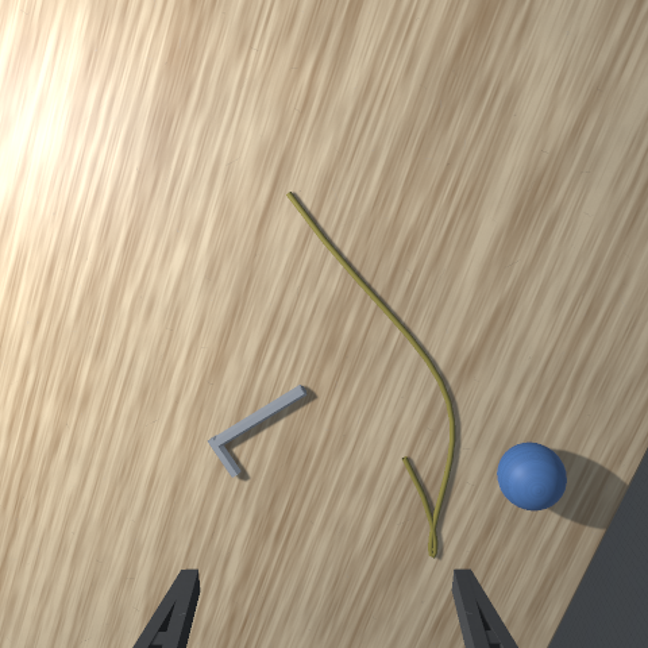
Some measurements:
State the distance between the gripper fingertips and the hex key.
284 millimetres

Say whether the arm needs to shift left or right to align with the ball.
Right

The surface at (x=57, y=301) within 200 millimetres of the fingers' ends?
No

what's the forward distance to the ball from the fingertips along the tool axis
194 millimetres

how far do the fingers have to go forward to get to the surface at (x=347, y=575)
229 millimetres

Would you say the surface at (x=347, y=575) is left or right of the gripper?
Right

